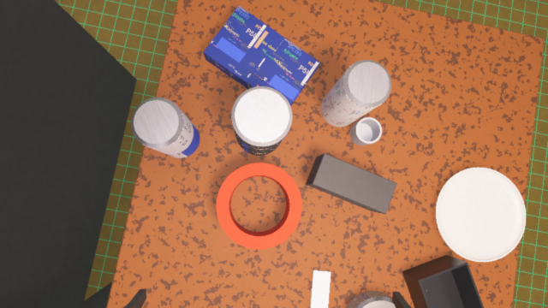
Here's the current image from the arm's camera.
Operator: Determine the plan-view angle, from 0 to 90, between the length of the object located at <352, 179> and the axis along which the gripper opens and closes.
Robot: ~21 deg
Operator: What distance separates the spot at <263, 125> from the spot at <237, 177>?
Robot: ~0.096 m
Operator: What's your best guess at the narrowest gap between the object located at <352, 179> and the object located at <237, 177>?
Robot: ~0.017 m
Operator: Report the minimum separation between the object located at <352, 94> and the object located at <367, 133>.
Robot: ~0.004 m
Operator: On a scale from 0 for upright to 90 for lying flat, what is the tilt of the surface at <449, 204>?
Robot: ~90 deg
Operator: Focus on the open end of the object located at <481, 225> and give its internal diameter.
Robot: ~0.128 m
